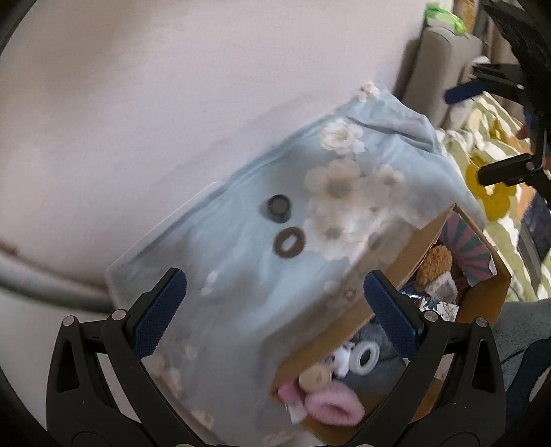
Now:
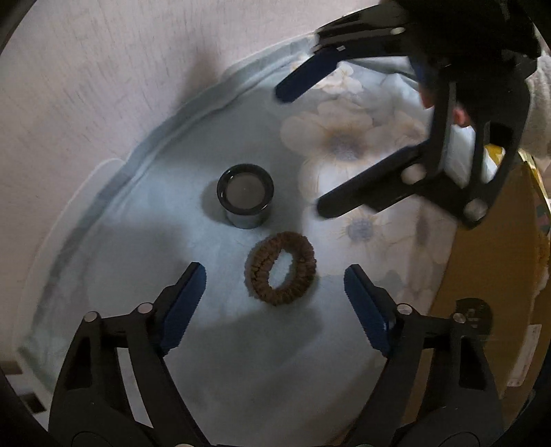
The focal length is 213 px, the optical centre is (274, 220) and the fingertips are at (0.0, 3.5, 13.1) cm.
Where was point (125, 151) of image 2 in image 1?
[226, 178]
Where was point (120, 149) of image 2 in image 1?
[222, 176]
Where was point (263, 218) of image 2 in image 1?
[285, 220]
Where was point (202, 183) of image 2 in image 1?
[261, 198]
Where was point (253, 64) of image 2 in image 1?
[298, 133]
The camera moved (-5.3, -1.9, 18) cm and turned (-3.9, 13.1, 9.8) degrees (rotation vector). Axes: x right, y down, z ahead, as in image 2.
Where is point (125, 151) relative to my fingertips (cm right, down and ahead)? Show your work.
In image 1: (226, 178)
Lens distortion: too large to triangulate
Depth ≈ 14.0 cm
Right of the camera ≈ -12.5 cm
Down from the camera ≈ -5.8 cm
Offset = (right, down, depth) − fingertips = (-12.5, -5.8, 14.0) − (0.0, 3.5, 13.1) = (-12.5, -9.3, 0.9) cm
Between the fingers? no
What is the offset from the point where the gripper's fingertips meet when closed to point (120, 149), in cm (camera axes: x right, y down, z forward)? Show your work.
In image 1: (222, 176)
Lens distortion: too large to triangulate
Depth ≈ 13.6 cm
Right of the camera ≈ -12.8 cm
Down from the camera ≈ -5.9 cm
Offset = (right, down, depth) − fingertips = (-12.8, -5.9, 13.6) − (0.0, 3.5, 13.1) = (-12.8, -9.4, 0.5) cm
Between the fingers? no
